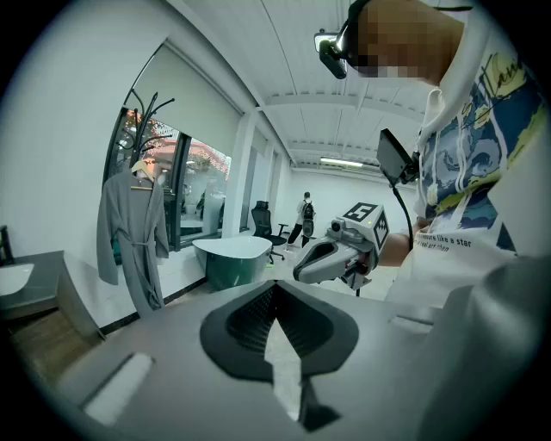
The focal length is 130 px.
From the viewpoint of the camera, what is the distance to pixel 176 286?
109.7 cm

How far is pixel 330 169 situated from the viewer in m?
3.981

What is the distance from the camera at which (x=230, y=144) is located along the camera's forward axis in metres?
1.728

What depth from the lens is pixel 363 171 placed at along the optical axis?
3.559m

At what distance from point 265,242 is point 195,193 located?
4.075ft

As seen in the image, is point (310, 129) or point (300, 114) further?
point (310, 129)

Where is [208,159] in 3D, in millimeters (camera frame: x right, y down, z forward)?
(-911, -802, 1568)

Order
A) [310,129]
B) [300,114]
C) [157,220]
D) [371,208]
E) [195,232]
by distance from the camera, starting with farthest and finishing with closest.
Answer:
[310,129]
[300,114]
[195,232]
[157,220]
[371,208]

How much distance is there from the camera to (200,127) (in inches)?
46.71

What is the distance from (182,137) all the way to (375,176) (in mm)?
4890

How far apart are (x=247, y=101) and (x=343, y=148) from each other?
2.231 m

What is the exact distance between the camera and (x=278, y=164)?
3.405 metres

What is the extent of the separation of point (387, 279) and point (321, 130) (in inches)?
135.78

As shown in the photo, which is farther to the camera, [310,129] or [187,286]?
[310,129]

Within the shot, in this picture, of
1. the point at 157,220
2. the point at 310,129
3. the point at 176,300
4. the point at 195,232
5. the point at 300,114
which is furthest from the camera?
the point at 310,129

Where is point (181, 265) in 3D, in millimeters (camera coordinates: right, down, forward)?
(-989, 495, 1143)

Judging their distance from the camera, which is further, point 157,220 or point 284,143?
point 284,143

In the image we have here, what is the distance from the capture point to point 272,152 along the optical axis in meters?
2.681

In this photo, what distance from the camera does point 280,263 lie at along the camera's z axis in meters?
2.393

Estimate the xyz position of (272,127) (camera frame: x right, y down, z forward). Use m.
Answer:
(-0.070, -1.950, 2.459)

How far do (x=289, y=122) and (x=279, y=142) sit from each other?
2.246ft

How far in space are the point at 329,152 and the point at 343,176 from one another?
130.9cm

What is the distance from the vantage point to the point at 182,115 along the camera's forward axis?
3.102ft
